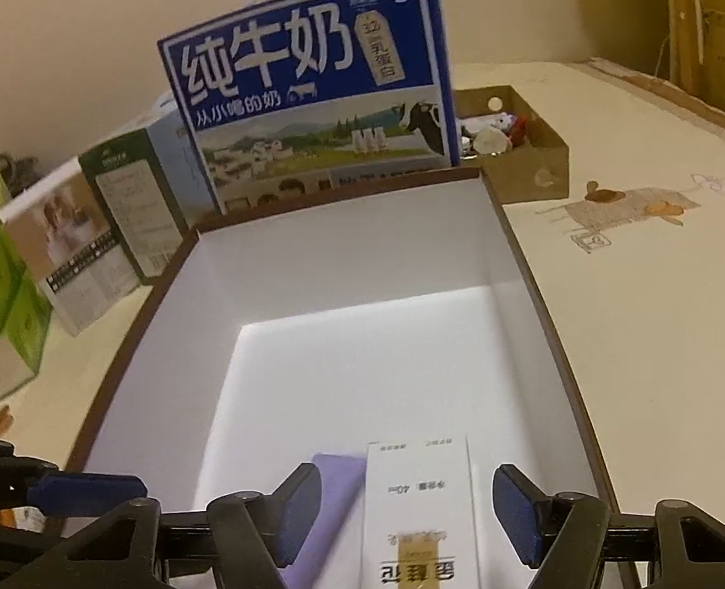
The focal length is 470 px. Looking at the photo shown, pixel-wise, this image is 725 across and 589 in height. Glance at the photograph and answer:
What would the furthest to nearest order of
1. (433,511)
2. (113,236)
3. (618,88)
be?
(618,88), (113,236), (433,511)

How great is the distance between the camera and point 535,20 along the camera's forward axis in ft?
3.44

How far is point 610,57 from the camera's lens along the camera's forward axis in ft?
3.58

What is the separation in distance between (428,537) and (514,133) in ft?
1.99

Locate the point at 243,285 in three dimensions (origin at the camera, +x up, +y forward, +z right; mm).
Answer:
(9, 429, -108)

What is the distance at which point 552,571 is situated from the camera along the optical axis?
0.199ft

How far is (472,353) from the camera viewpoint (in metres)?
0.36

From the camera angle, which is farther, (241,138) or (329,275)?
(329,275)

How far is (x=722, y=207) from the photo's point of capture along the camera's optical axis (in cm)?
45.6

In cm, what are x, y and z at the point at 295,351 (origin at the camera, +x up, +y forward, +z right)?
(-4.8, 41.0, -5.8)

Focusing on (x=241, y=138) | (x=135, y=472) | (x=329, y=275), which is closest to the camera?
(x=135, y=472)

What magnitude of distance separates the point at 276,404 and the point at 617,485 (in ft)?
0.84

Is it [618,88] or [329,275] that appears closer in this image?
[329,275]

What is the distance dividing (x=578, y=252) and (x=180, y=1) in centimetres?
105.4

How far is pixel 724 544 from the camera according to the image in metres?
0.06

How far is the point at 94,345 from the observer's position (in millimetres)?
519

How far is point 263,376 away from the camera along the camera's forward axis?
0.40m

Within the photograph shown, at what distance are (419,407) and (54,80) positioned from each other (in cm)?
123.5

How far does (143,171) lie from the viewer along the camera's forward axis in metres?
0.48

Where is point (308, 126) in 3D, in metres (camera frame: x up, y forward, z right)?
(0.137, 0.369, -0.045)

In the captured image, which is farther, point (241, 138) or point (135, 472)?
point (241, 138)

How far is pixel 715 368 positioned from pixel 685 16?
0.88 metres

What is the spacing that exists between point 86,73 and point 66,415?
3.160ft
